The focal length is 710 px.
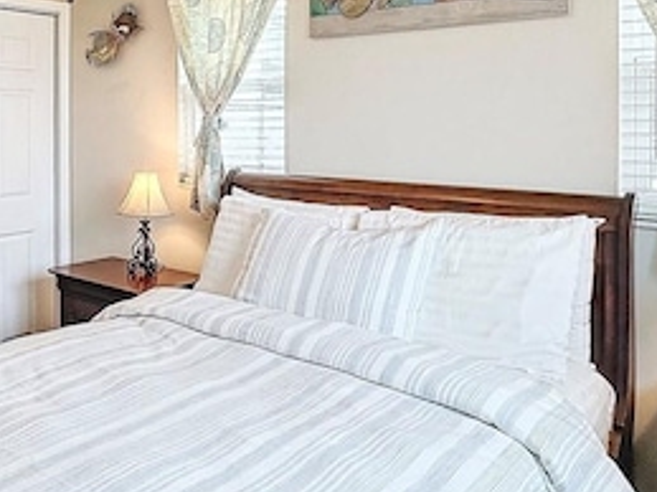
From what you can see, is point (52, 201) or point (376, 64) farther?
point (52, 201)

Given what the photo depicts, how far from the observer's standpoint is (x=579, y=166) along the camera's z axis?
98.4 inches

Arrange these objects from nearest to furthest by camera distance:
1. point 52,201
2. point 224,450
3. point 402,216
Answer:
point 224,450, point 402,216, point 52,201

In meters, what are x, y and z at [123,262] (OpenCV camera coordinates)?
(-1.09, 0.07, 3.70)

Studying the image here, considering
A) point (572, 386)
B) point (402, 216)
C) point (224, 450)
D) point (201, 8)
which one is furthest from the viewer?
point (201, 8)

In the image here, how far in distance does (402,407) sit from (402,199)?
3.58ft

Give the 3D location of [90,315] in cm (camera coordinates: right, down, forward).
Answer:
(-112, 31, 330)

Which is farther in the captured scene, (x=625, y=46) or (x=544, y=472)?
(x=625, y=46)

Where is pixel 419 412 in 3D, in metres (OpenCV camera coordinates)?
(0.19, 0.36, 1.78)

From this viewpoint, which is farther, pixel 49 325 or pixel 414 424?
pixel 49 325

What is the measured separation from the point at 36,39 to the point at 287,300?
241 centimetres

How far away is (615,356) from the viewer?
2442mm

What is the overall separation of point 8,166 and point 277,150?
159 centimetres

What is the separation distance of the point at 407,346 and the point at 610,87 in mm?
1126

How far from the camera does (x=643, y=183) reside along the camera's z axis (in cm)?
243

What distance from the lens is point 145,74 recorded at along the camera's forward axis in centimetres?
356

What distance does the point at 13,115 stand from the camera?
3650 mm

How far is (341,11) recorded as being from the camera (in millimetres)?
2859

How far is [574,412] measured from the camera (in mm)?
1882

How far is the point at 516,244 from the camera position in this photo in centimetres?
225

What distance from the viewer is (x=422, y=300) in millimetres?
2243

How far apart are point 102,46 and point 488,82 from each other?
212 cm

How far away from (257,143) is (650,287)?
5.34ft
